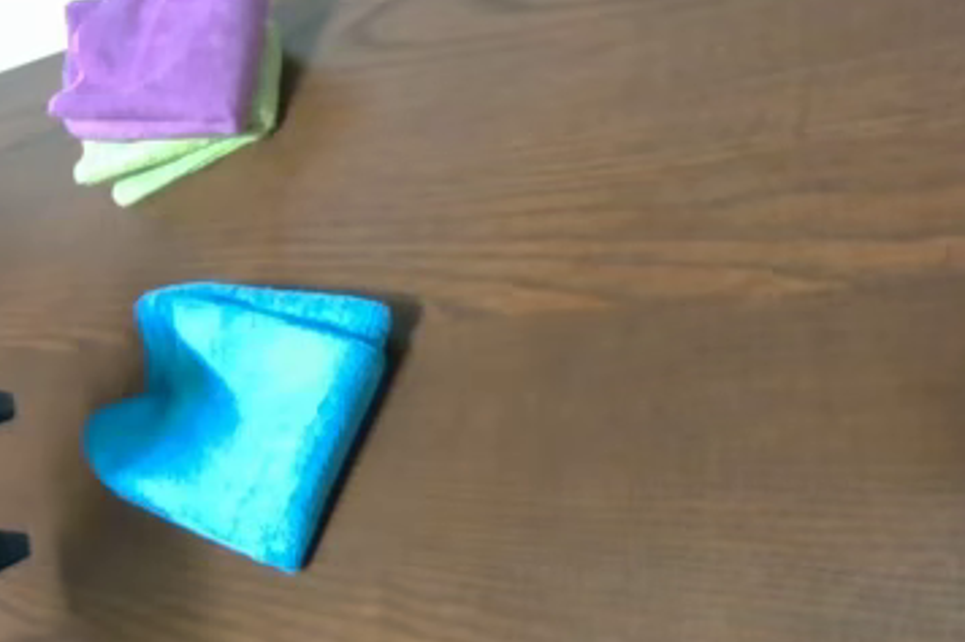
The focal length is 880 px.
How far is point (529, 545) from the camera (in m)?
0.366
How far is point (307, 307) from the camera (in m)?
0.447
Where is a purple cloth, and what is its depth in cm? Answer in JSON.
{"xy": [161, 58], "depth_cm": 58.3}
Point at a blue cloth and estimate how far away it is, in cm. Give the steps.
Location: (223, 448)
Edges: (182, 525), (281, 291)
Size in the image = sqrt((281 - 182)^2 + (525 - 291)^2) = 254 px
Physical size: about 12.8 cm
Distance = focal length * physical size / size in the image = 880 * 12.8 / 254 = 44.3 cm
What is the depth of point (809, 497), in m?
0.322
